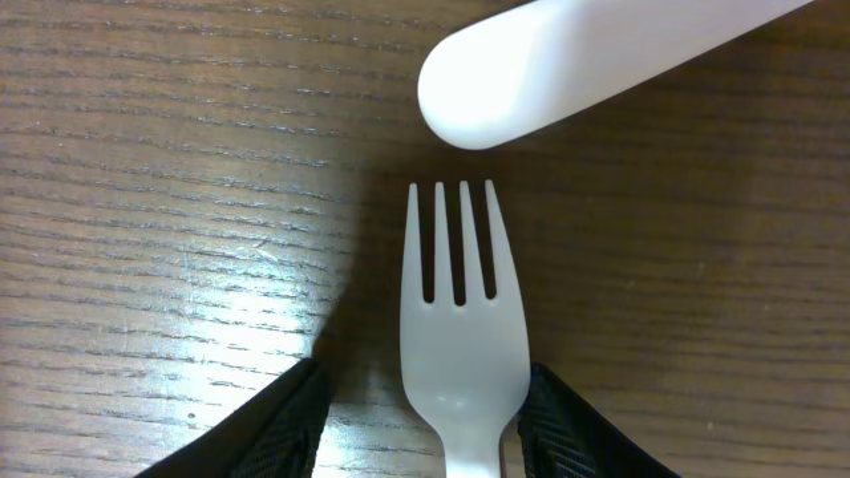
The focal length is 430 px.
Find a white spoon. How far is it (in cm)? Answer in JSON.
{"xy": [550, 57], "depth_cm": 8.2}
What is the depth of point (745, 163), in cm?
8.9
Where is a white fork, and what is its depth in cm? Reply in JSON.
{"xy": [465, 340], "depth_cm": 8.7}
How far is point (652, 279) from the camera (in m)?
0.093
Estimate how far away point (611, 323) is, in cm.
9.5
